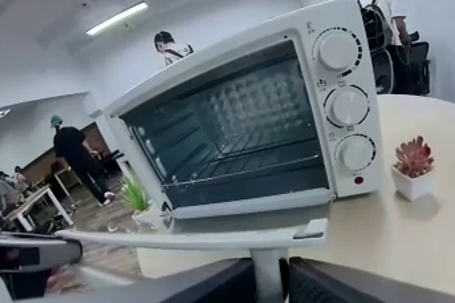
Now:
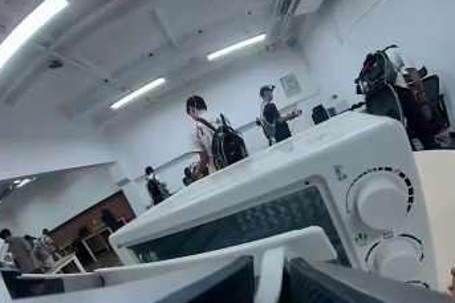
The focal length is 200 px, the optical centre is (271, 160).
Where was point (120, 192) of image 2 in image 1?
[93, 124]
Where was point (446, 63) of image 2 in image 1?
[439, 32]
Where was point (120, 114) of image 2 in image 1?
[96, 42]
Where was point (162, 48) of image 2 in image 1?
out of view
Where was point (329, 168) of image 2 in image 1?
[302, 23]
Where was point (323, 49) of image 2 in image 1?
out of view
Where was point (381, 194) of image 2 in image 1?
[336, 41]
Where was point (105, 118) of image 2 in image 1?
[80, 46]
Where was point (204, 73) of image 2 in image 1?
[190, 2]
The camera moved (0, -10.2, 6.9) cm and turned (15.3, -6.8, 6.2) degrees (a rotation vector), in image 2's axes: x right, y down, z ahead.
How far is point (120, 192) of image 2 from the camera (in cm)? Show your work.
Same point in image 1: (93, 124)
Lens distortion: too large to triangulate
Estimated depth ≈ 426.6 cm
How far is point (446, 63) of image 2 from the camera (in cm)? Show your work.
Same point in image 1: (439, 32)
Lens distortion: too large to triangulate
Estimated depth ≈ 175.6 cm
